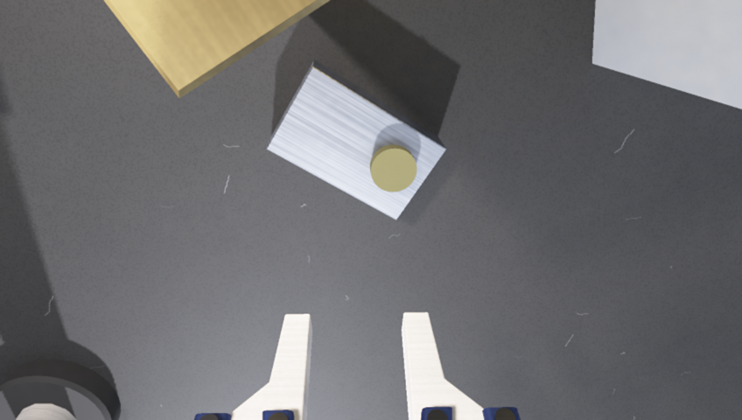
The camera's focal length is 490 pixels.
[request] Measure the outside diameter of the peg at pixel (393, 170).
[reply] 2.7 cm
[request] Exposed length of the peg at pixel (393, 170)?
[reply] 0.8 cm
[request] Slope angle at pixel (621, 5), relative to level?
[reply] 90°
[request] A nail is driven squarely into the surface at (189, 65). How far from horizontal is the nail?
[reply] 90°
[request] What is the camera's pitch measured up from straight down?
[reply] 25°
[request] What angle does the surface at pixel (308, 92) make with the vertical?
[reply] 90°
